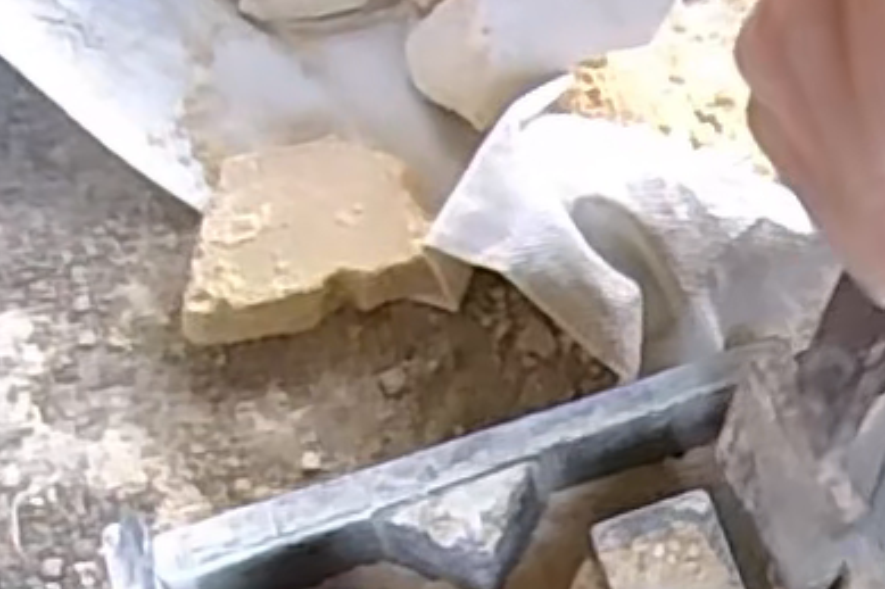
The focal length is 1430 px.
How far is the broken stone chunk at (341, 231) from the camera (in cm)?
62.2
